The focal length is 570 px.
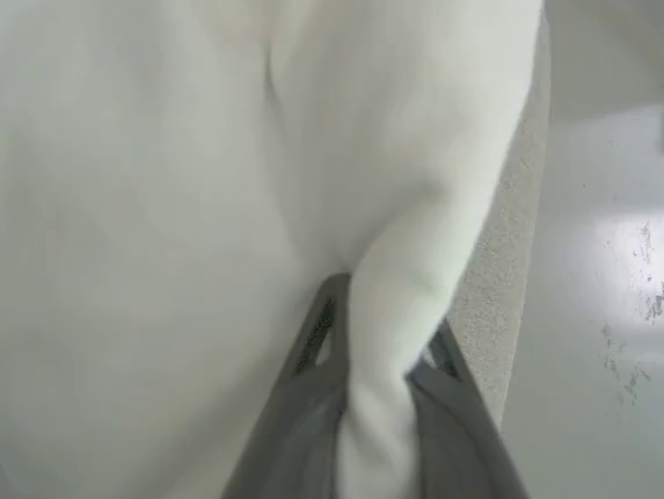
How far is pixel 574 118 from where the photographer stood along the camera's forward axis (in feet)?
3.325

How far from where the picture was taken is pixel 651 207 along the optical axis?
1140mm

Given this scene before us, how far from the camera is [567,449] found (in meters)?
0.908

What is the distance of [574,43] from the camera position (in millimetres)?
1039

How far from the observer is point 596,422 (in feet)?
3.146

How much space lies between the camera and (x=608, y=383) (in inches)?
39.00

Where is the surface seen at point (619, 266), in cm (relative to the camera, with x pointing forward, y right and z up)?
(104.8, 53.7, -3.2)

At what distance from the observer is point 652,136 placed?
1179 mm

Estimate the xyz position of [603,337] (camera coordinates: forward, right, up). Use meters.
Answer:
(0.993, 0.478, -0.154)

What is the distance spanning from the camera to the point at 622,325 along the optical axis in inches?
40.61

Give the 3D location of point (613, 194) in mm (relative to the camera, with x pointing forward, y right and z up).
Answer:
(1062, 534, 104)

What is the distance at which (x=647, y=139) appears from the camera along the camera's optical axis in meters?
1.165
